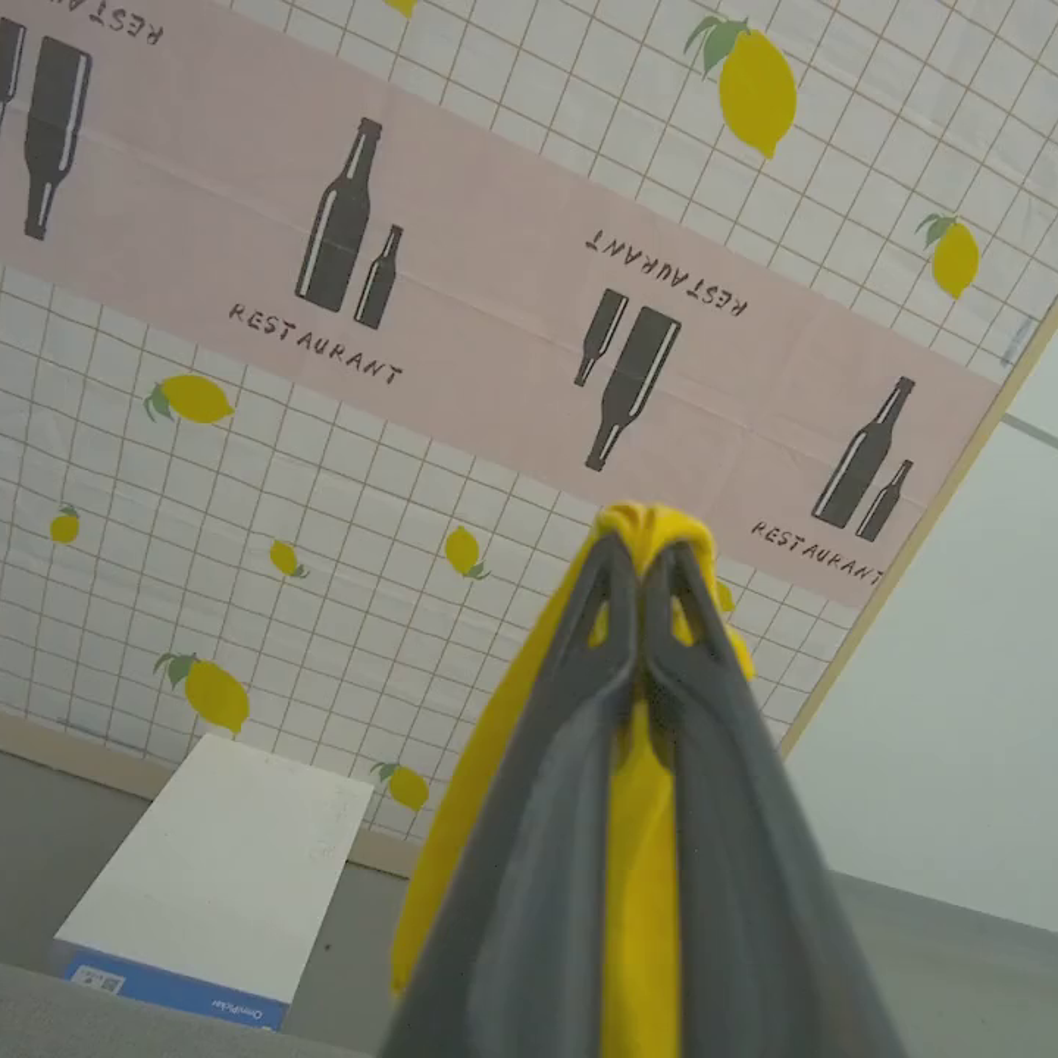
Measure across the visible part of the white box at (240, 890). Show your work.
True size ≈ 21.9 cm
Edges: (123, 845), (321, 922)
Size in pixels = √((321 − 123)² + (922 − 845)²) = 212 px
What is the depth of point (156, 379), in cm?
74.1
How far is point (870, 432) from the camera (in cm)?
80.2
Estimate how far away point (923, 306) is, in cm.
75.7
